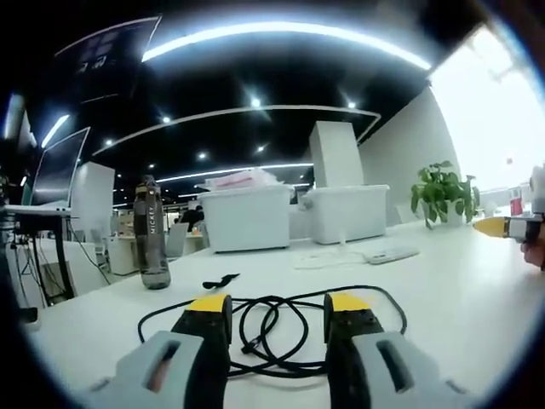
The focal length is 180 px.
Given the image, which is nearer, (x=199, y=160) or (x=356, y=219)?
(x=356, y=219)

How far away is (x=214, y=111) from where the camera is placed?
258.4 cm

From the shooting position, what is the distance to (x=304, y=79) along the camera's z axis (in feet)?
7.30

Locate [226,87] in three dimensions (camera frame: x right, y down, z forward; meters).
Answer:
(-0.813, -1.883, 2.262)

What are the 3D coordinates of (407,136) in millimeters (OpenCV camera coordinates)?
(2331, -1293, 2458)

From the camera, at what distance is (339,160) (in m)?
2.96

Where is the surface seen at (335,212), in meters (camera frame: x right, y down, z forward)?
(0.243, 0.019, 0.742)

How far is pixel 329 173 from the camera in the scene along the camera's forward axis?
2.93m

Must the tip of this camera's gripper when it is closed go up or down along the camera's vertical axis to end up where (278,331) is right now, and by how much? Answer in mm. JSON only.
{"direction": "down", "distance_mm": 87}

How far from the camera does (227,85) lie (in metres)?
2.23

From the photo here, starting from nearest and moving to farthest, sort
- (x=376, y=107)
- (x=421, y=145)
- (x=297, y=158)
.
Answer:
(x=421, y=145)
(x=376, y=107)
(x=297, y=158)

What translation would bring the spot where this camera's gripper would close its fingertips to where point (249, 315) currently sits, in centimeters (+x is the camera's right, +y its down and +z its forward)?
(-3.7, 9.4, 8.4)

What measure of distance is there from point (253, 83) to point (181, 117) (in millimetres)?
1511

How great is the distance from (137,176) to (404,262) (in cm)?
604.4

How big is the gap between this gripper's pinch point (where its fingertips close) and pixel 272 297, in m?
0.14

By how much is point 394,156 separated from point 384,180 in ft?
2.06

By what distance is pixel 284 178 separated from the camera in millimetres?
5608

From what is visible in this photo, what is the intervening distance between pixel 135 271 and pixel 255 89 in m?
4.03

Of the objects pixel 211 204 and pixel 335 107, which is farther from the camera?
pixel 335 107

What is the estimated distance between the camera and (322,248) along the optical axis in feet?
2.26

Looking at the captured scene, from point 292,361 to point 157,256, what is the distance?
1.066 feet

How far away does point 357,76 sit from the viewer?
202.2 cm

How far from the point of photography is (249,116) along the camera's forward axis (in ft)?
10.34

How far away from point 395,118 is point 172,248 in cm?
420.7

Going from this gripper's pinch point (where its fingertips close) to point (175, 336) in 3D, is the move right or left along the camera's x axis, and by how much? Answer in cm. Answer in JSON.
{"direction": "left", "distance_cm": 3.8}

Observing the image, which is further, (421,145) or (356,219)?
(421,145)

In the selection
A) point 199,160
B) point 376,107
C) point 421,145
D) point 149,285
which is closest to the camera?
point 149,285
